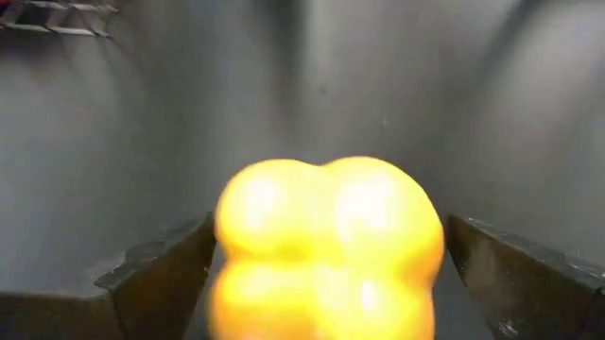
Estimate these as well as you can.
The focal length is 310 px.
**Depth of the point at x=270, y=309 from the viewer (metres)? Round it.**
0.07 metres.

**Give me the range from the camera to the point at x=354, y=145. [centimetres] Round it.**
18 centimetres.

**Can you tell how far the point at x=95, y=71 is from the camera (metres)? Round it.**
0.19 metres.

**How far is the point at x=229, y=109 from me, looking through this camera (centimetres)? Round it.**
19 centimetres.

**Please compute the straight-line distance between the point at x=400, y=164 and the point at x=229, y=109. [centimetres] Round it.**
11 centimetres.

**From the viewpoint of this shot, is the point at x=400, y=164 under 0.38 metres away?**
Yes.

